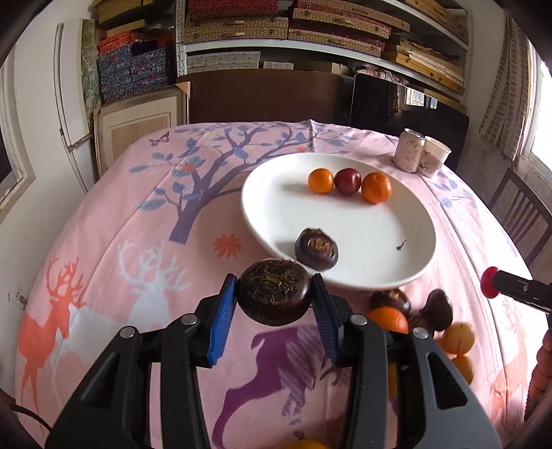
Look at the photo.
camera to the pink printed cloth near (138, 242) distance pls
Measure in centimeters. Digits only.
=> 21.7
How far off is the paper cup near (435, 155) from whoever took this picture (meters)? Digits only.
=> 0.347
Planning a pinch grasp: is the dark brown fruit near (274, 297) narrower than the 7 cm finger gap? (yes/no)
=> Yes.
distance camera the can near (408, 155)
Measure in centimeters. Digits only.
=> 37.4
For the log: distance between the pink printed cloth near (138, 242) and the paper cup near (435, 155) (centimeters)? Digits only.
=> 56.5
